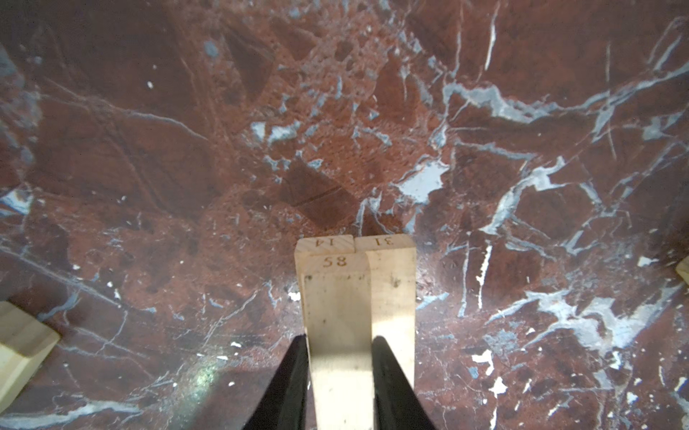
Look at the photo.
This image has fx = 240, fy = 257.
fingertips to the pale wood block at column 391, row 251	4.2cm
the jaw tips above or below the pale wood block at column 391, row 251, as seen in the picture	below
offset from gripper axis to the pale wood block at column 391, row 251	2.0cm right / 3.1cm up
